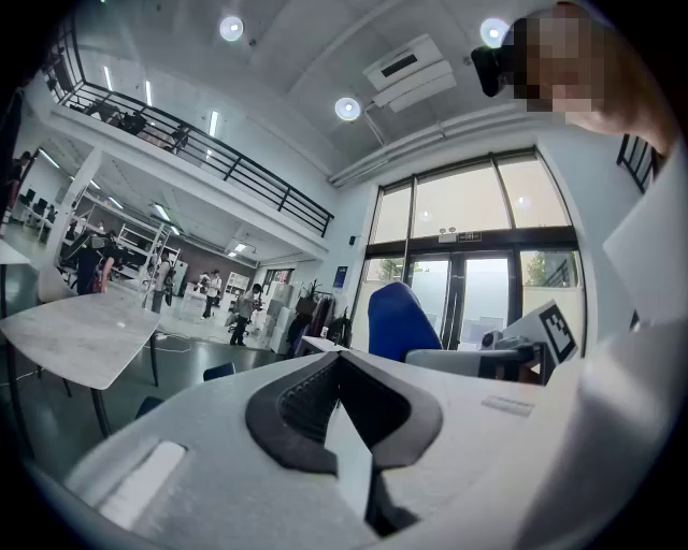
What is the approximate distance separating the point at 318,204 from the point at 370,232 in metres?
1.680

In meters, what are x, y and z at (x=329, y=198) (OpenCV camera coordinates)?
(-0.330, -2.137, 4.419)

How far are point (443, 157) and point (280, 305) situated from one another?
16.682ft

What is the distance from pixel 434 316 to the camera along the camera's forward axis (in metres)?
2.155

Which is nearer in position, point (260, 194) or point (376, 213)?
point (260, 194)

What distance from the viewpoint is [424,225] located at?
2.808m

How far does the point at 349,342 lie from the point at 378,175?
3881 mm

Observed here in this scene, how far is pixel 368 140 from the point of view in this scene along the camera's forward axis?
3622 mm

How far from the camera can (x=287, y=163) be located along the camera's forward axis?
11.601 feet

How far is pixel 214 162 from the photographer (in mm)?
2371

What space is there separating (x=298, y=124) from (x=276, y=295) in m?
4.767

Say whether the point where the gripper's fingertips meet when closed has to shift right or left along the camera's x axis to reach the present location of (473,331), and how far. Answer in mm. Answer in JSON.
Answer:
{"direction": "right", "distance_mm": 1738}

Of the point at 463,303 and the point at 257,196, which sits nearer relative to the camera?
the point at 463,303

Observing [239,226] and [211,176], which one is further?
[239,226]

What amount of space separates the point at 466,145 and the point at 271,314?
5.758 meters

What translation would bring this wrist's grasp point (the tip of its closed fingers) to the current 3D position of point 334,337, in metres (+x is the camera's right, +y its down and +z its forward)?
(-0.100, 0.936, 2.224)

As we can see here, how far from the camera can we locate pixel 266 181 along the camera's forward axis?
3051mm

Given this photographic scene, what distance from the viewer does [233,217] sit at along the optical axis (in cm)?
268.1

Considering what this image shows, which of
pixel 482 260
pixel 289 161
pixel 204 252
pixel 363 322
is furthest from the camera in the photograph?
pixel 204 252

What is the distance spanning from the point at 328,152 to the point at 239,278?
5.932 meters

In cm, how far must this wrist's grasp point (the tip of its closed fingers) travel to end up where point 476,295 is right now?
254.4

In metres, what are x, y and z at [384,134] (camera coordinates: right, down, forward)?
(1.025, -3.259, 3.089)

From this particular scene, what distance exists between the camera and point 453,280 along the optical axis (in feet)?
6.945

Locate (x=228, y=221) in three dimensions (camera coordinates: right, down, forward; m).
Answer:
(-2.866, -1.289, 3.558)

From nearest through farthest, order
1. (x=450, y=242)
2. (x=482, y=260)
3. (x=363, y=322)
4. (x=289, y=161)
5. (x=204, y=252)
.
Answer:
(x=482, y=260) → (x=450, y=242) → (x=363, y=322) → (x=289, y=161) → (x=204, y=252)

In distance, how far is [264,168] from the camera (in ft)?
10.012

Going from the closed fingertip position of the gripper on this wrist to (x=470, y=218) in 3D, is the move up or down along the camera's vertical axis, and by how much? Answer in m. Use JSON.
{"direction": "up", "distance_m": 0.955}
